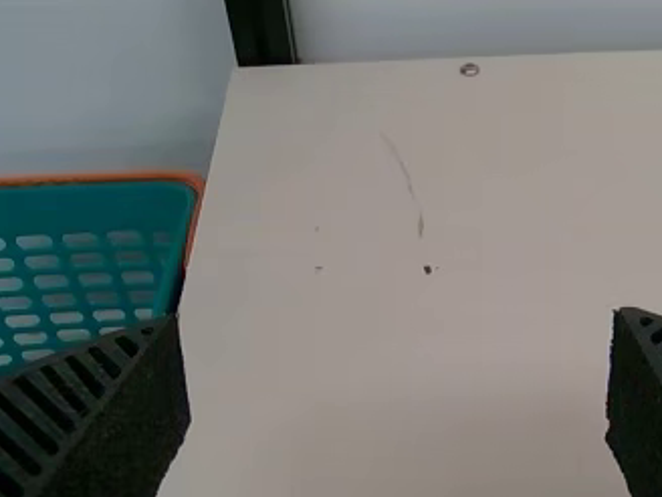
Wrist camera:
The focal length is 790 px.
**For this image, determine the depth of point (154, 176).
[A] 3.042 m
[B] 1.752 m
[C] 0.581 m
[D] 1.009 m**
[C]

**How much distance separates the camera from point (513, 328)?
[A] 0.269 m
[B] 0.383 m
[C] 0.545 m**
[B]

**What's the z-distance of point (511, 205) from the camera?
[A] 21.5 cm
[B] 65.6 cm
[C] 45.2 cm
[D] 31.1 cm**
[C]

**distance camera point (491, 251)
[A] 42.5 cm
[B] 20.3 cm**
[A]

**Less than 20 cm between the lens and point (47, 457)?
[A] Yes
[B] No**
[A]

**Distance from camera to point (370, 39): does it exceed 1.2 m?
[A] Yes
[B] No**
[B]

